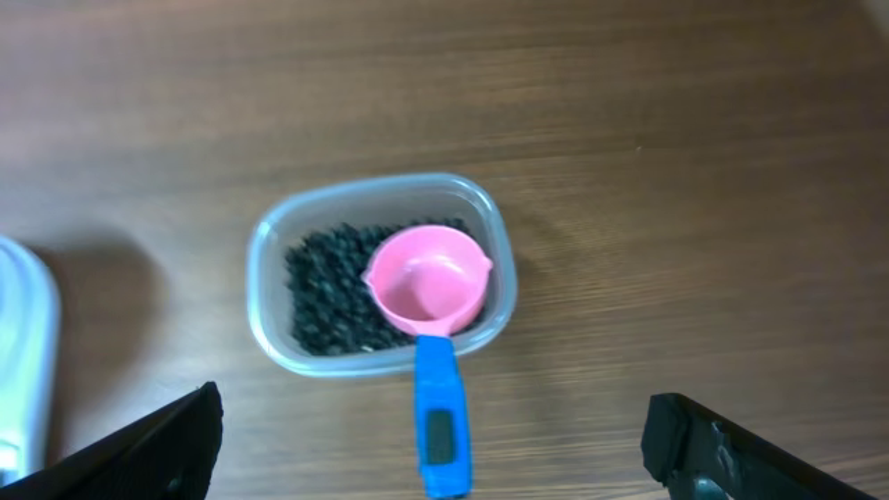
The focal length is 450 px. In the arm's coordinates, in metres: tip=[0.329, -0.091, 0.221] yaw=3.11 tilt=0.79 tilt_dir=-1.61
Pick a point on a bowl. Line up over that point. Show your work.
Bowl: pixel (386, 200)
Spot straight below the gripper: (436, 416)
Error right in the picture ≈ -0.035 m
Error up in the picture ≈ 0.136 m
Picture right, in the arm's axes = (cos(yaw), sin(yaw)) = (cos(3.11), sin(3.11)) = (-1.000, 0.032)
Picture up, in the arm's axes = (-sin(yaw), cos(yaw)) = (-0.032, -1.000)
Move = error right * picture right + error up * picture up = -0.035 * (-1.000, 0.032) + 0.136 * (-0.032, -1.000) = (0.031, -0.137) m
Goal = tip + move = (0.329, -0.091) + (0.031, -0.137) = (0.360, -0.228) m
Distance to move = sqrt(0.031^2 + (-0.137)^2) = 0.140 m
Lined up to begin with (within 0.02 m)? 0.140 >= 0.02, so no
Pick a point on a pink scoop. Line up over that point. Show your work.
Pink scoop: pixel (431, 265)
Spot straight below the gripper: (436, 416)
Error right in the picture ≈ -0.005 m
Error up in the picture ≈ 0.099 m
Picture right, in the arm's axes = (cos(yaw), sin(yaw)) = (cos(3.11), sin(3.11)) = (-1.000, 0.032)
Picture up, in the arm's axes = (-sin(yaw), cos(yaw)) = (-0.032, -1.000)
Move = error right * picture right + error up * picture up = -0.005 * (-1.000, 0.032) + 0.099 * (-0.032, -1.000) = (0.002, -0.099) m
Goal = tip + move = (0.329, -0.091) + (0.002, -0.099) = (0.331, -0.190) m
Distance to move = sqrt(0.002^2 + (-0.099)^2) = 0.099 m
Lined up to begin with (within 0.02 m)? 0.099 >= 0.02, so no
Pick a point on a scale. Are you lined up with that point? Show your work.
Scale: pixel (29, 293)
Spot straight below the gripper: (436, 416)
Error right in the picture ≈ -0.295 m
Error up in the picture ≈ 0.080 m
Picture right, in the arm's axes = (cos(yaw), sin(yaw)) = (cos(3.11), sin(3.11)) = (-1.000, 0.032)
Picture up, in the arm's axes = (-sin(yaw), cos(yaw)) = (-0.032, -1.000)
Move = error right * picture right + error up * picture up = -0.295 * (-1.000, 0.032) + 0.080 * (-0.032, -1.000) = (0.292, -0.089) m
Goal = tip + move = (0.329, -0.091) + (0.292, -0.089) = (0.621, -0.180) m
Distance to move = sqrt(0.292^2 + (-0.089)^2) = 0.305 m
Lined up (within 0.02 m)? 0.305 >= 0.02, so no
